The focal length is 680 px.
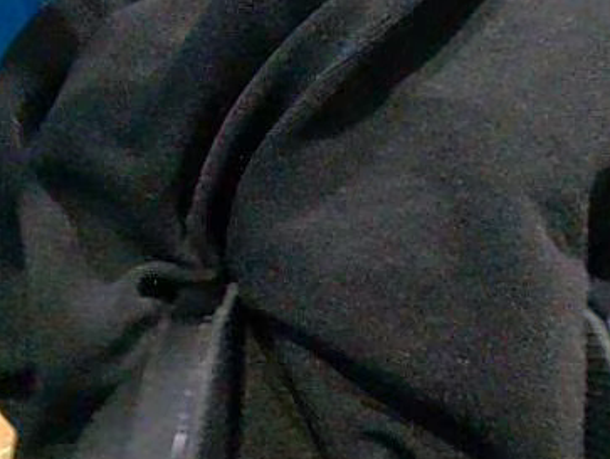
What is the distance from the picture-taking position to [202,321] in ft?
0.31

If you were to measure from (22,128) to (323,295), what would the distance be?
70 mm

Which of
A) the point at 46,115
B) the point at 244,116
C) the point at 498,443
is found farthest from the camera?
the point at 46,115

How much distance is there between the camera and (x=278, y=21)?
4.15 inches

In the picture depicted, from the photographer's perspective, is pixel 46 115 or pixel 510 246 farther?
pixel 46 115

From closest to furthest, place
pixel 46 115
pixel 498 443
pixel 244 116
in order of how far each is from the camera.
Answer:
pixel 498 443
pixel 244 116
pixel 46 115

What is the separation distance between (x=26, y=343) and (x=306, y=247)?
0.184 ft

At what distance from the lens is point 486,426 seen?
0.256 feet

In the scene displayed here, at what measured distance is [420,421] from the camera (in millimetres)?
83

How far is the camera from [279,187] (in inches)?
3.81

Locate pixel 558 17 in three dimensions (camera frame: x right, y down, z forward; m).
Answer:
(0.037, -0.031, 0.098)

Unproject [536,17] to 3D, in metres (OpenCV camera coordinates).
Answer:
(0.034, -0.031, 0.097)

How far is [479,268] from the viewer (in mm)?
82

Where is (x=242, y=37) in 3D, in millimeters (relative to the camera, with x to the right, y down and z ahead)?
(-10, -30, 106)

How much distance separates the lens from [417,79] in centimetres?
9.5

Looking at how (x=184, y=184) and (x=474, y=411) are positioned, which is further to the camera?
(x=184, y=184)

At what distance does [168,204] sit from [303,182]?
25 mm

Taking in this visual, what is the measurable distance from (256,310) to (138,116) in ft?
0.13

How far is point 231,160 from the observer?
103 millimetres

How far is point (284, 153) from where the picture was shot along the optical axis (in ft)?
0.32
